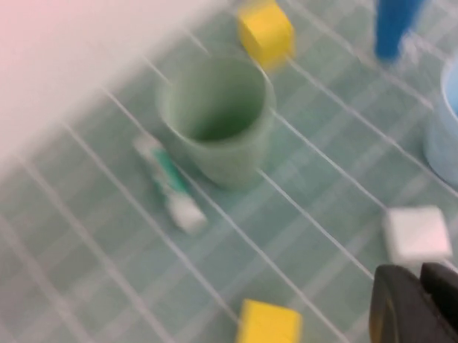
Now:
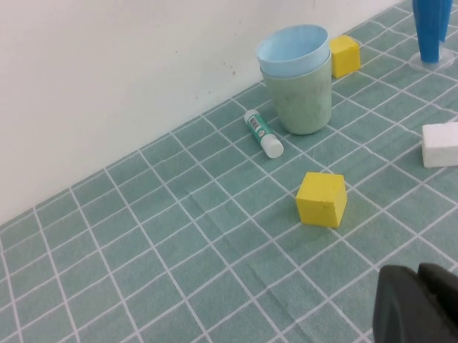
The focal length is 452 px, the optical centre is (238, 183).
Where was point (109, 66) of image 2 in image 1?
out of view
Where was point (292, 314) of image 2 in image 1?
out of view
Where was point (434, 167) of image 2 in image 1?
[401, 264]
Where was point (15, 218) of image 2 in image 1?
out of view
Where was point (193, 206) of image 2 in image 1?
[85, 316]
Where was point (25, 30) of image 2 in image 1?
out of view
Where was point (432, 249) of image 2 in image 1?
out of view
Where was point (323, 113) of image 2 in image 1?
[258, 168]
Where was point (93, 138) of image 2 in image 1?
out of view
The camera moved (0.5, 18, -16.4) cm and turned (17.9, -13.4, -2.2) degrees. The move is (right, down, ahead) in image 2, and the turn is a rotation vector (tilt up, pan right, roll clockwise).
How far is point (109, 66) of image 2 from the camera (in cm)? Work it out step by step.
In image 1: out of view, so can't triangulate
Depth ≈ 52.3 cm
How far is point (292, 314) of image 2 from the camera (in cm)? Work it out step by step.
In image 1: out of view, so can't triangulate
Depth ≈ 36.2 cm
